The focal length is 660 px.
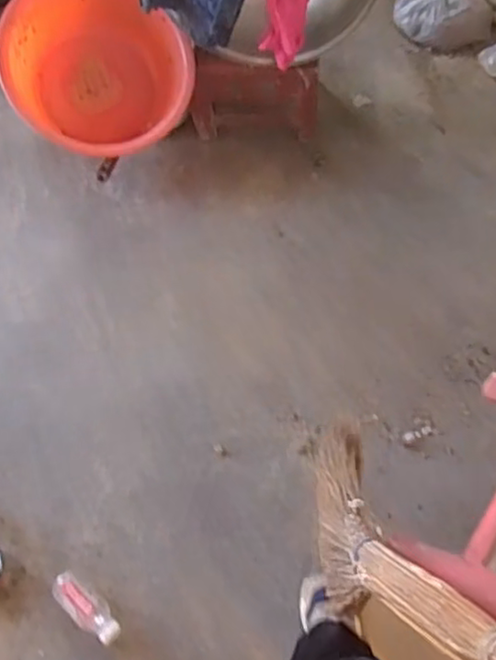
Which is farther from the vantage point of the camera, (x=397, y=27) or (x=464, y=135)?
(x=397, y=27)

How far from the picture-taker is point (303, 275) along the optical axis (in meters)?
1.572

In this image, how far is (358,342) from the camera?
1509 mm

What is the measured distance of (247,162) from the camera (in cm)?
175.0

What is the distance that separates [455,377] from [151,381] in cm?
66.9

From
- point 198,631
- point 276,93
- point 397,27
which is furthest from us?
point 397,27

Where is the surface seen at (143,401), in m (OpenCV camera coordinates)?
(-0.229, 0.157, 1.460)

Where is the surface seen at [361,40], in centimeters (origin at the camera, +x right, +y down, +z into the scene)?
(31.8, -81.0, 184.6)

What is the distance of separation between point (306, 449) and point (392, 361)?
289 millimetres

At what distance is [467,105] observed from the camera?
1.781m

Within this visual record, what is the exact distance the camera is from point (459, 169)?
170.0 centimetres

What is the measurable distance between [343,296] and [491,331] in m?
0.337

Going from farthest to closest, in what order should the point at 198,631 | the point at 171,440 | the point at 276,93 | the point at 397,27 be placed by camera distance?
1. the point at 397,27
2. the point at 276,93
3. the point at 171,440
4. the point at 198,631

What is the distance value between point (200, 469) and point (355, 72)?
1180mm

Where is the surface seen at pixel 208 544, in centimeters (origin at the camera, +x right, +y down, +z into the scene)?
(-7.9, 42.7, 131.9)

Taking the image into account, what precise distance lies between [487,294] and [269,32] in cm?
75.8

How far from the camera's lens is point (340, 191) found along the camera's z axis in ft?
5.604

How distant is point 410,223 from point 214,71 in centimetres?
60.2

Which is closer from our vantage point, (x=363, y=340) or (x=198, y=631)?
(x=198, y=631)

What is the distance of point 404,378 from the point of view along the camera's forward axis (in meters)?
1.459

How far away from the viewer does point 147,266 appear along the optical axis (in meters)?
1.611

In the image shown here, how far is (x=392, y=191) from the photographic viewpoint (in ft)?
5.583

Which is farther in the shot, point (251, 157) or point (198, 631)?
point (251, 157)
